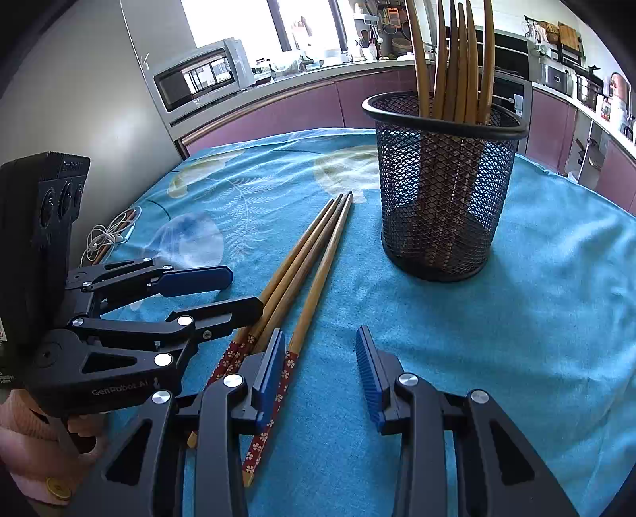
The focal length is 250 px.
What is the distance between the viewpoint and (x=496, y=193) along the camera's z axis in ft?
0.308

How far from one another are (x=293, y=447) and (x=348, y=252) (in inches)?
5.16

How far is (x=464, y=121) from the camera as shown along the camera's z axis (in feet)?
0.353

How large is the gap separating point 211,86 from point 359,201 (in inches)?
35.04

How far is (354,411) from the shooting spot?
106mm

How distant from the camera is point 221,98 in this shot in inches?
27.47

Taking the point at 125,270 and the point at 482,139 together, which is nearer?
the point at 482,139

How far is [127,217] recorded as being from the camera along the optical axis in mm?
332

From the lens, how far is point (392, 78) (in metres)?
1.121

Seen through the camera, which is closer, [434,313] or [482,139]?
[482,139]

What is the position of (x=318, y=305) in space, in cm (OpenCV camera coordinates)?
(0.0, 1.9, 15.1)

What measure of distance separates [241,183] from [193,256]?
127mm

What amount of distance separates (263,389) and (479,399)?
0.252ft

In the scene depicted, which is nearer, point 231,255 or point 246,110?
point 231,255

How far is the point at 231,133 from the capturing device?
2.132 ft

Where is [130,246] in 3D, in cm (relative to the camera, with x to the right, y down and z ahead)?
(-26.9, -4.1, 27.0)

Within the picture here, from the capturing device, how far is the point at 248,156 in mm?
350
